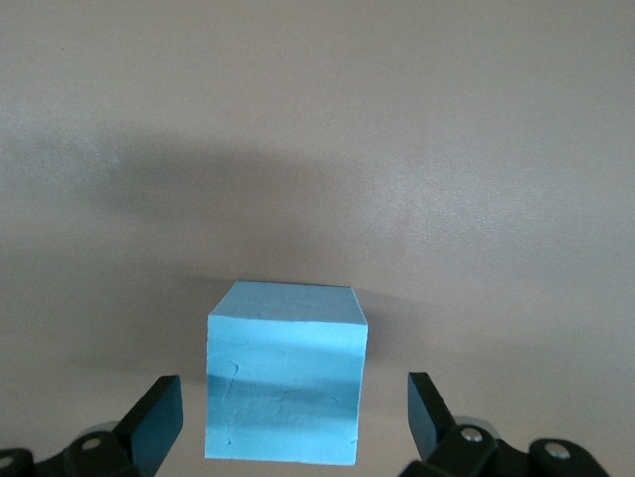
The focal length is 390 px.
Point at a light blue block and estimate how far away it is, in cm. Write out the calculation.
Position in the image: (288, 343)
Edges: (208, 368), (361, 377)
Size in pixels = √((361 - 208)² + (377 - 368)²) = 153 px
True size ≈ 6.0 cm
Distance = focal length × true size / size in pixels = 390 × 6.0 / 153 = 15.3 cm
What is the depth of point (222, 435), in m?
0.15
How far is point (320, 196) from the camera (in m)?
0.20
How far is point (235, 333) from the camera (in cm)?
14.7
